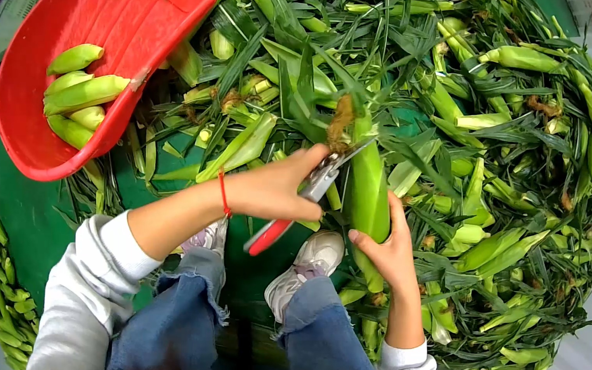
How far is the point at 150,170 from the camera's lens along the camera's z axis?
0.435 meters

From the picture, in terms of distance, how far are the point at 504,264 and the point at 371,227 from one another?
48.5 cm

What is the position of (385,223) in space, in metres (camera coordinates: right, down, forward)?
(0.117, 0.050, 0.296)

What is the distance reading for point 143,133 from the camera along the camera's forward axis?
1.406ft

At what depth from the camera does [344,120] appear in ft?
0.791

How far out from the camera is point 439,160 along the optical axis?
1.532ft

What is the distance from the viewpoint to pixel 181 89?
40.7 centimetres

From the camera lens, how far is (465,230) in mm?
471

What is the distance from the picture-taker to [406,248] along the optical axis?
29.0 centimetres

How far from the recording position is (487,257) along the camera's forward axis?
0.448 m

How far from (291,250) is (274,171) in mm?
338

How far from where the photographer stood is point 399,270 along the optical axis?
10.98 inches

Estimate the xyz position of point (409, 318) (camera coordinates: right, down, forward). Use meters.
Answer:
(0.162, 0.190, 0.276)

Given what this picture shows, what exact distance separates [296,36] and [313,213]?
31.7cm

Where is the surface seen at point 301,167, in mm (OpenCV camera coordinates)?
(6, -19, 254)

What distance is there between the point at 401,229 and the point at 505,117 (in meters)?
0.470

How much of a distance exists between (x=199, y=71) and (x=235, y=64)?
7.2 cm
